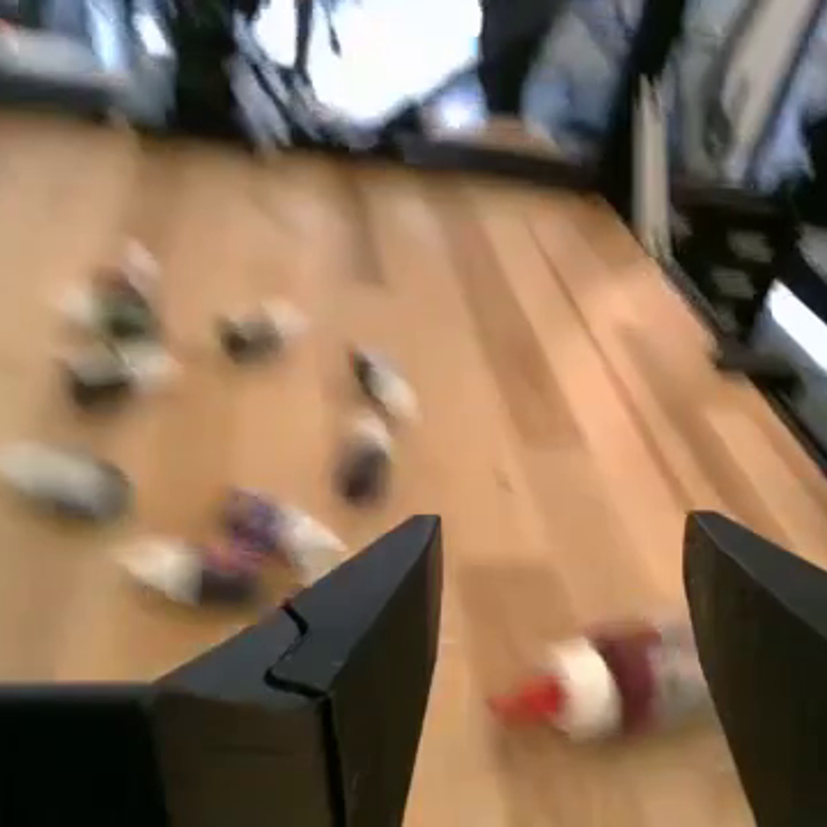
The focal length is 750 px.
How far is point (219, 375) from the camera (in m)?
0.37
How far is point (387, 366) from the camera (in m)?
0.40
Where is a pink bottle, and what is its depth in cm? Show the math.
Location: (616, 685)
Endpoints: (589, 634), (606, 736)
Span in pixels = √((606 − 589)² + (736 − 634)²) = 103 px
Real span ≈ 3.4 cm
Depth = focal length × real span ÷ span in pixels = 750 × 3.4 ÷ 103 = 24.8 cm
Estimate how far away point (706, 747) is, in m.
0.27
